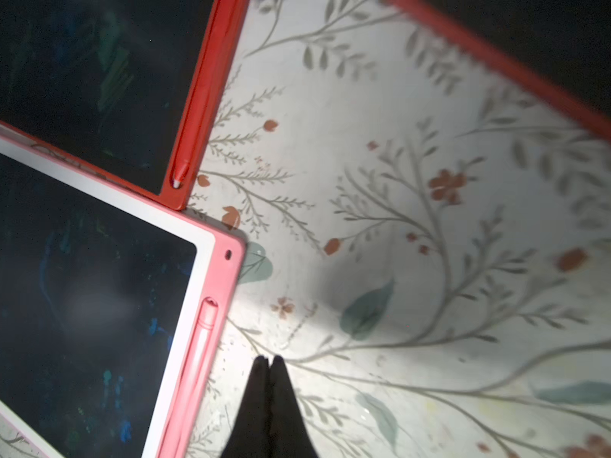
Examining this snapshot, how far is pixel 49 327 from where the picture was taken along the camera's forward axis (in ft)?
0.501

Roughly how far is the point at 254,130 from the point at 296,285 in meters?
0.074

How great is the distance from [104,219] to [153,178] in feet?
0.141

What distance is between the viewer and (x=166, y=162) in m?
0.129

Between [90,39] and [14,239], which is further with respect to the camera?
[14,239]

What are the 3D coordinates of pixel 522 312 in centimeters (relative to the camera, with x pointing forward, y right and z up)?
(11.1, 8.2, -3.0)

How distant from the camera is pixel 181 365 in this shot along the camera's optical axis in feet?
0.445

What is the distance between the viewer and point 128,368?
0.143m

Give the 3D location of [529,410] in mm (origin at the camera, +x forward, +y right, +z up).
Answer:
(113, 85, -65)

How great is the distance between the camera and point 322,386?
4.96 inches

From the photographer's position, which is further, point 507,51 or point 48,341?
point 48,341

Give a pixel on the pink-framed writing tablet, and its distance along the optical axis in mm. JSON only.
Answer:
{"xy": [68, 285], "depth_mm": 148}

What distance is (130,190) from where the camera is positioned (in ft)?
0.447

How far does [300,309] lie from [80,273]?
0.463ft

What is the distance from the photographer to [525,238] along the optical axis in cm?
10.9

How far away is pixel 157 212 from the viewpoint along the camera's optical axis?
131 mm

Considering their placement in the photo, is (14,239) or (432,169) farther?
(14,239)
